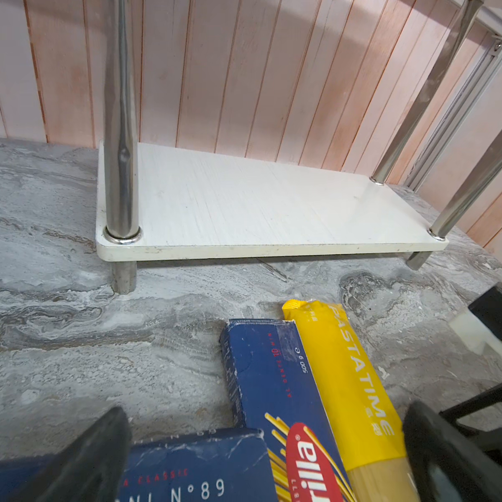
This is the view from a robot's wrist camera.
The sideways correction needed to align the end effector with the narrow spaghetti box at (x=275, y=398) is 9 millimeters to the right.
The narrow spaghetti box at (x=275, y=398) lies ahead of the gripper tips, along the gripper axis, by 84 millimeters.
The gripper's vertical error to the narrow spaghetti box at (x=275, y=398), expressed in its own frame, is 94 millimeters down.
